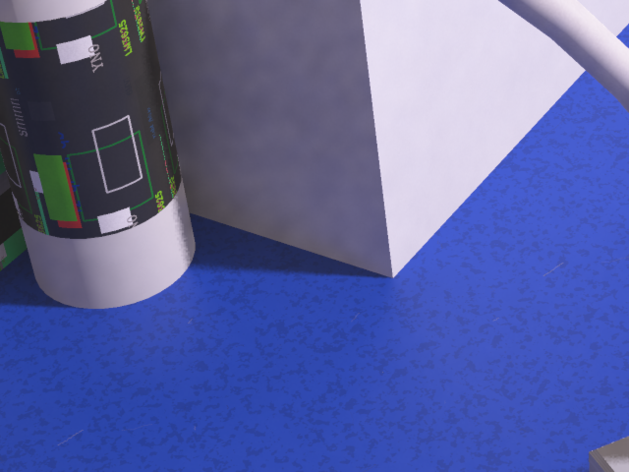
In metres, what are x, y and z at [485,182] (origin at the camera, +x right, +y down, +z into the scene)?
(0.081, -0.025, 0.858)

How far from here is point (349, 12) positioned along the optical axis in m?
0.73

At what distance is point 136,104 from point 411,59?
0.12 meters

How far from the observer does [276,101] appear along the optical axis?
78.6 centimetres

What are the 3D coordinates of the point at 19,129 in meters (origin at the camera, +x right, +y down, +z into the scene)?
(-0.125, -0.045, 0.764)

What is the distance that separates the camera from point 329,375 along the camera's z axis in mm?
763

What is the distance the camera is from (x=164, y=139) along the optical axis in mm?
793

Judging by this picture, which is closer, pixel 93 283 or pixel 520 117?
pixel 93 283

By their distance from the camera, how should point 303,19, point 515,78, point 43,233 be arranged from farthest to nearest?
point 515,78
point 43,233
point 303,19

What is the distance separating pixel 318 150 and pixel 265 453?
0.458 feet

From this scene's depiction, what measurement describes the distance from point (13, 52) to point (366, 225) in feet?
0.57

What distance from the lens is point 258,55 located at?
776mm

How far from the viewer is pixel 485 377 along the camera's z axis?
75.0 centimetres

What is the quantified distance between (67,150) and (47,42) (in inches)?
2.09

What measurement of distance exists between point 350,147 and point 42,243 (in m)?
0.14

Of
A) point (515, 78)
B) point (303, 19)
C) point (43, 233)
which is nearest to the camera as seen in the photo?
point (303, 19)

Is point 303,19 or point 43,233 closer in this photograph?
point 303,19

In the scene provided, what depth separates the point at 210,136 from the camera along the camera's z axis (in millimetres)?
825

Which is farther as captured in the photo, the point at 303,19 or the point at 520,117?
the point at 520,117

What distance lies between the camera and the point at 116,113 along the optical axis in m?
0.76

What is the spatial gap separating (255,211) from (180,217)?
3.9cm

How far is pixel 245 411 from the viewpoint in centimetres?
75.1

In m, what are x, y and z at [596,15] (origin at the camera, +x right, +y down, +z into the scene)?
(0.143, -0.112, 0.918)
